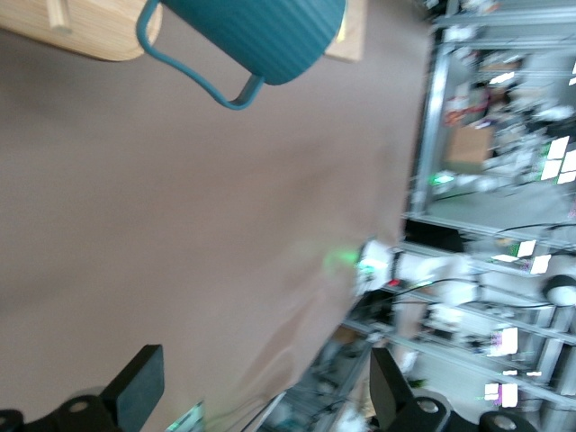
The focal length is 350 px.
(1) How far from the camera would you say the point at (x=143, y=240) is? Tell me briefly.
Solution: 45.2 centimeters or so.
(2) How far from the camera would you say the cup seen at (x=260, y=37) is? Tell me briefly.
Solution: 19.4 centimeters or so.
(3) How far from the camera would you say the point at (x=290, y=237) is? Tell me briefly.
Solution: 81.8 centimeters or so.
